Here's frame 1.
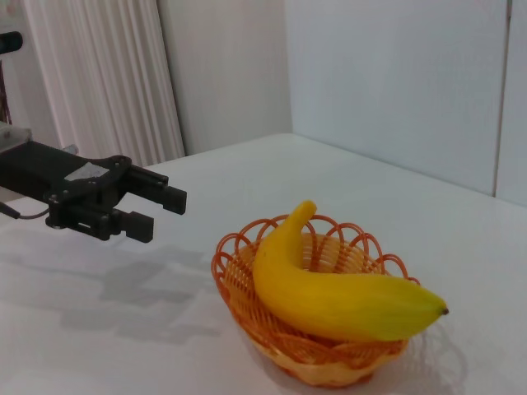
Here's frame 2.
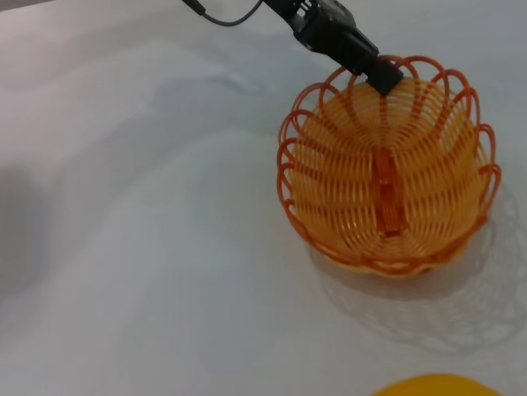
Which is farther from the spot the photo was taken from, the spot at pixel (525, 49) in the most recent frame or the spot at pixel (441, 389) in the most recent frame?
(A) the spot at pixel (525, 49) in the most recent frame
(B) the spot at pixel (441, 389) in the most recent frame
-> (A)
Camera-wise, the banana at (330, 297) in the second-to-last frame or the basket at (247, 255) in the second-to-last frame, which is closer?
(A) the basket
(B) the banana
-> (B)
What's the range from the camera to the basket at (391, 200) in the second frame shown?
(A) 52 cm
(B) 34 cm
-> (B)
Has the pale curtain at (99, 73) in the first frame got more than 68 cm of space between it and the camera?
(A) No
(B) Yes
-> (B)
